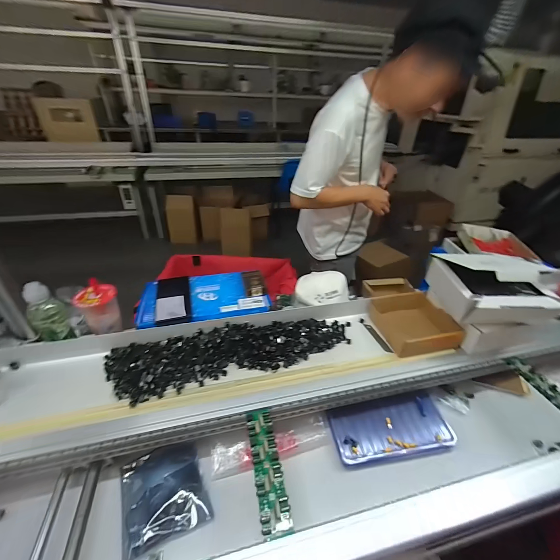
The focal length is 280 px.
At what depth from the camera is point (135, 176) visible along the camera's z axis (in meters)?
2.186

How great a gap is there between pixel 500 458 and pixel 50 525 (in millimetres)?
882

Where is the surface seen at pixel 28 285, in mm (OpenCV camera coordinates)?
(-533, 12, 594)

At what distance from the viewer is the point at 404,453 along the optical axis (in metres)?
0.528

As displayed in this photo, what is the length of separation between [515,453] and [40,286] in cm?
112.4

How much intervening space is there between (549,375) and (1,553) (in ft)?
3.782

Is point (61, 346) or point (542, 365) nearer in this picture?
point (61, 346)

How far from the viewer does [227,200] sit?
8.076 feet

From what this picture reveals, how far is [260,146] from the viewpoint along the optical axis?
101.47 inches

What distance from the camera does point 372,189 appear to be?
2.808 ft

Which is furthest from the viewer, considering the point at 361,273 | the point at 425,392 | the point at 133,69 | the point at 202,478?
the point at 133,69

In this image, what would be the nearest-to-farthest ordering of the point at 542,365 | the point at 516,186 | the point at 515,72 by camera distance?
the point at 542,365, the point at 516,186, the point at 515,72

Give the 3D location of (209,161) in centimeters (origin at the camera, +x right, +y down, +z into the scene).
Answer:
(-59.8, -100.4, 237.7)

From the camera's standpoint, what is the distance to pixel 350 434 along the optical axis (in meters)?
0.560

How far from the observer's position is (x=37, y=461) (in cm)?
43.5

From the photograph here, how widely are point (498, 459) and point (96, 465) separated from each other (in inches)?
33.10

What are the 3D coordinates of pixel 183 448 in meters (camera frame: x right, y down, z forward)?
(-0.191, 0.331, 0.553)

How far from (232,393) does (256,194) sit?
215.0cm

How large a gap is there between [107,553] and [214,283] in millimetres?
524

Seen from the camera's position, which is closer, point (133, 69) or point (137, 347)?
point (137, 347)

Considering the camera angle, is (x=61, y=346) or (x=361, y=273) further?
(x=361, y=273)

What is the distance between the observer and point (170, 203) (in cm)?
235.6

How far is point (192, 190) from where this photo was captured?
236.2cm
